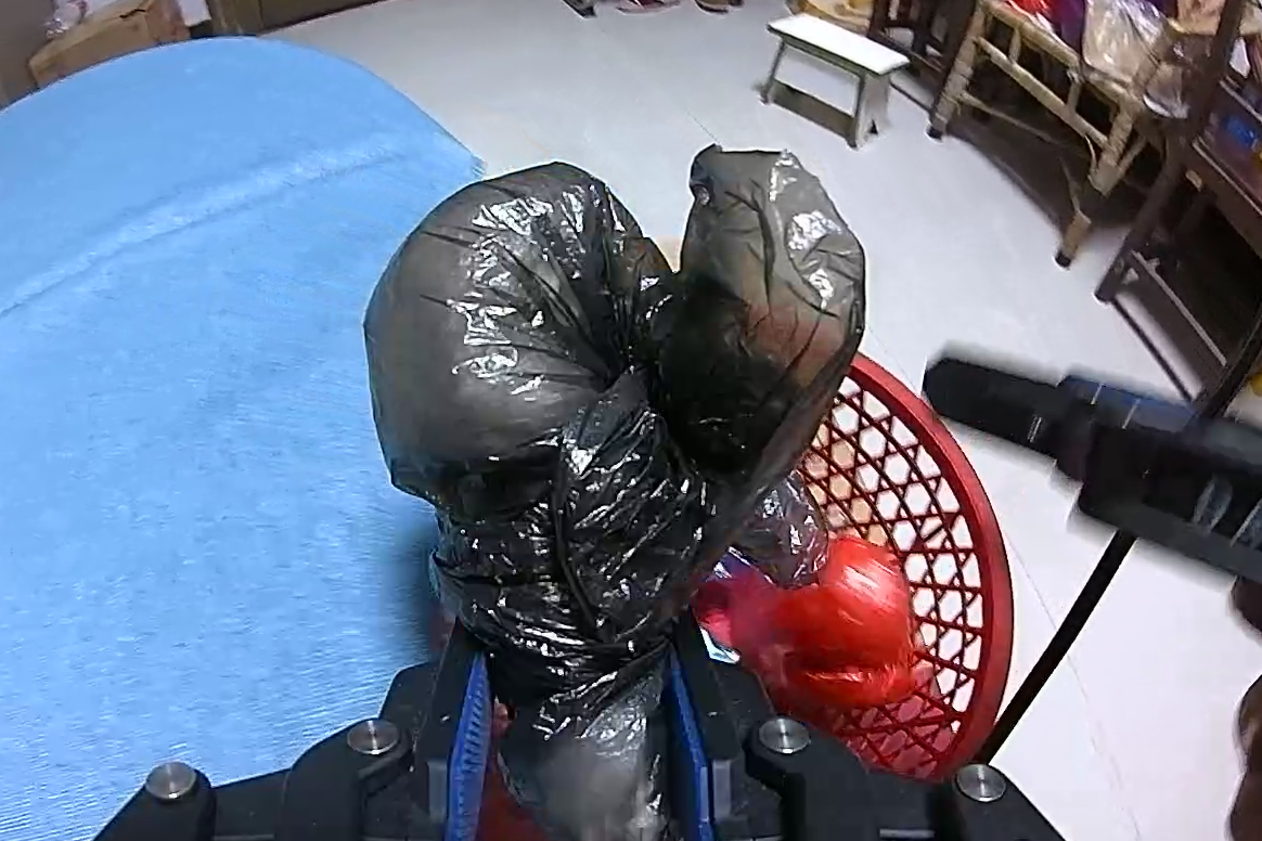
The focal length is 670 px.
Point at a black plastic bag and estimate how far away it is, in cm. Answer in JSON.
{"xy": [595, 414], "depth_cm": 9.3}
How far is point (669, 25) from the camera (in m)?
1.80
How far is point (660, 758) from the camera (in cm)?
9.5
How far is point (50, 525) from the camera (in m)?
0.19
